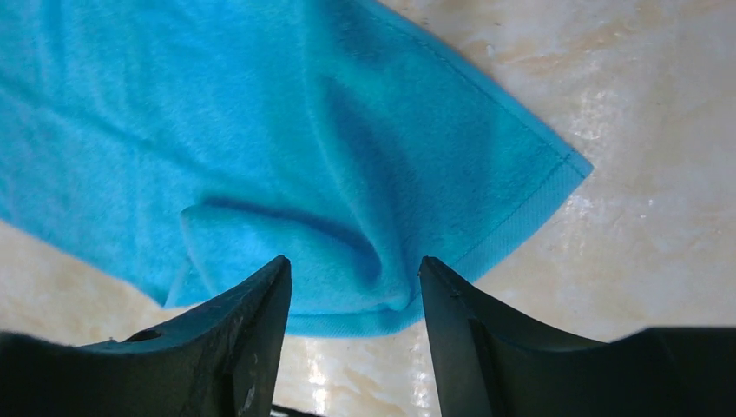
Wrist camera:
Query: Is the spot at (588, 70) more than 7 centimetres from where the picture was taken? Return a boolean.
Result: True
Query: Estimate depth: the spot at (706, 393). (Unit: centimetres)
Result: 3.1 centimetres
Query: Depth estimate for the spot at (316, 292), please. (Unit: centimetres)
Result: 21.4 centimetres
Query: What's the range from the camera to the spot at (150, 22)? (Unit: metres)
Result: 0.199 metres
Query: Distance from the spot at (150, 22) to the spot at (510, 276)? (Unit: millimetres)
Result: 234 millimetres
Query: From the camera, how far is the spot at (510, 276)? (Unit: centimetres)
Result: 19.3 centimetres
